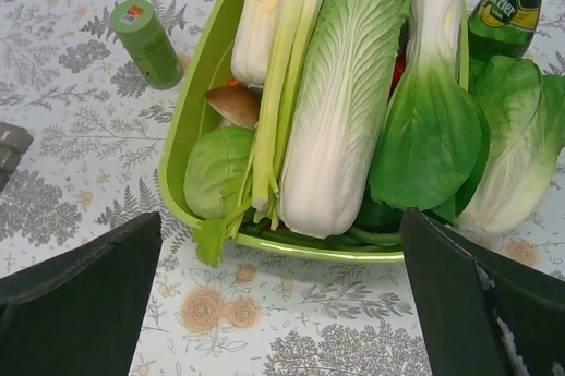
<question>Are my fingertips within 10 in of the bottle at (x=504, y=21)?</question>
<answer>no</answer>
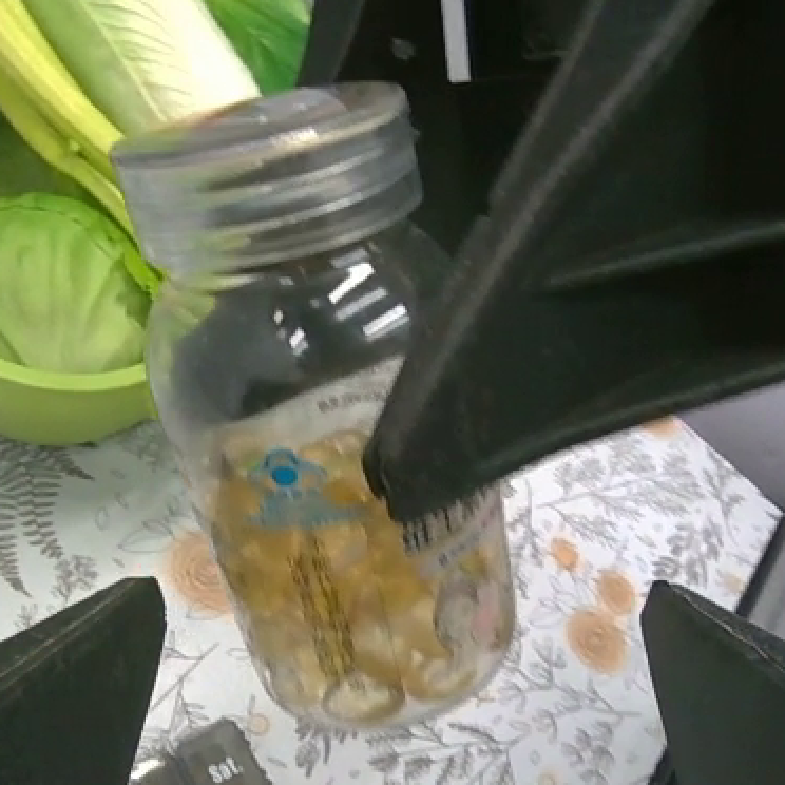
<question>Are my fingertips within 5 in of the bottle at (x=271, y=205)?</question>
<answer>yes</answer>
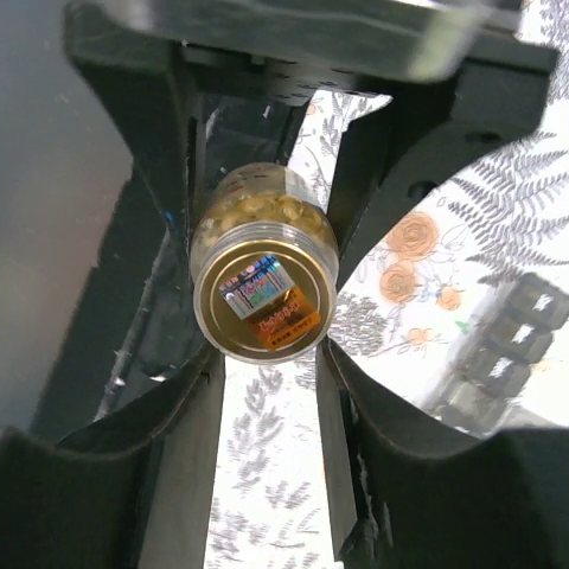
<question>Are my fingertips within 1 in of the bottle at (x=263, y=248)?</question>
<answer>no</answer>
